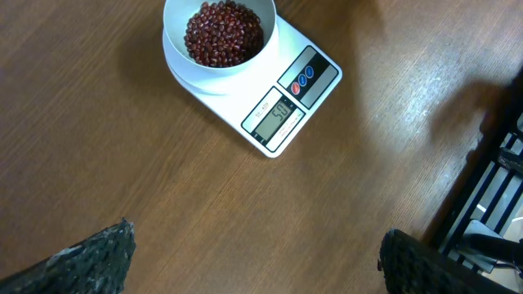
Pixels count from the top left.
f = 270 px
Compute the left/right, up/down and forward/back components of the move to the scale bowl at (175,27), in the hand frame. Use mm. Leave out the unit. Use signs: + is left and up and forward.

97, 63, 254

